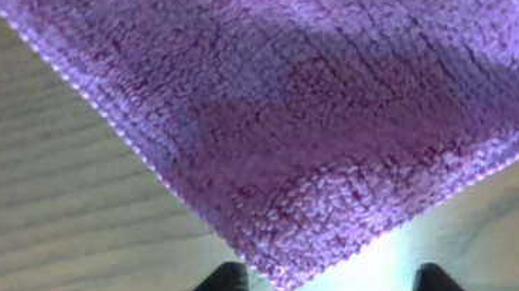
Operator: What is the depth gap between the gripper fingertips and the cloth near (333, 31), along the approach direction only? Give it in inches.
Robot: About 1.1 in.
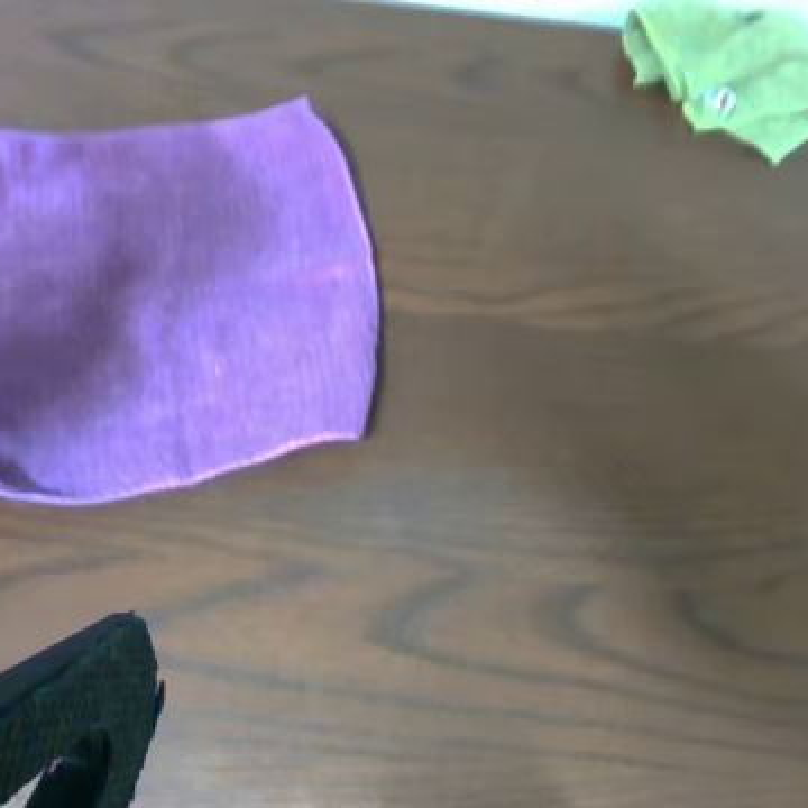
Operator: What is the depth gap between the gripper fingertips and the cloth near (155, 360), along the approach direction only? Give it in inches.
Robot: About 14.1 in.
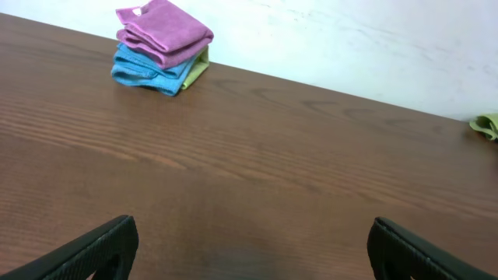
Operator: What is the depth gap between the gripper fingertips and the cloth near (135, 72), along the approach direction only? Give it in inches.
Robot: About 13.9 in.
